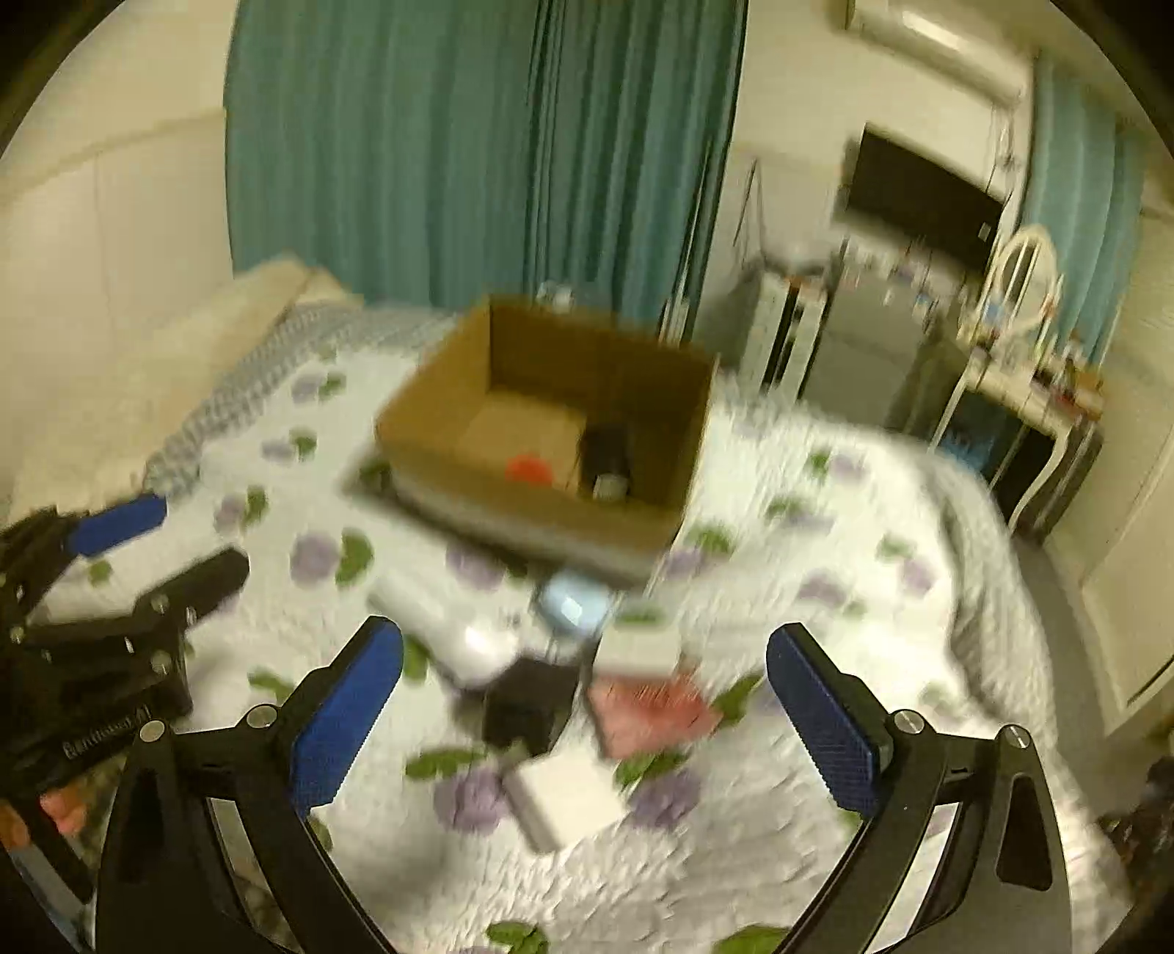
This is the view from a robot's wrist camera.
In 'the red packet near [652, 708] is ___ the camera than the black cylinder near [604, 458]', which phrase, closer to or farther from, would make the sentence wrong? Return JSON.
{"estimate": "farther from"}
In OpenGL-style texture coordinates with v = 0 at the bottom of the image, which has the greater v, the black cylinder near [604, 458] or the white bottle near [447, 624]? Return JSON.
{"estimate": "the black cylinder"}
